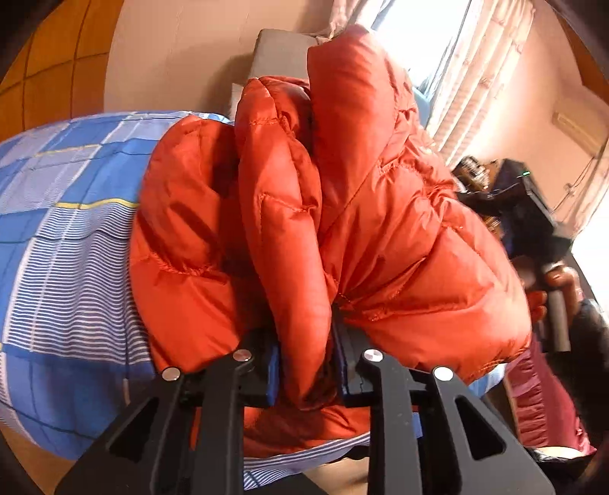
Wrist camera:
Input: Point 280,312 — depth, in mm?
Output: 89
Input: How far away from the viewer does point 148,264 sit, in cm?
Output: 10.9
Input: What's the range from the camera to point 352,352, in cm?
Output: 8.1
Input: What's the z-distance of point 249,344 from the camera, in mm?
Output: 86
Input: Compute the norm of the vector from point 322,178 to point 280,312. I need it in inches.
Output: 2.4
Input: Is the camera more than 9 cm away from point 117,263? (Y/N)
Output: Y
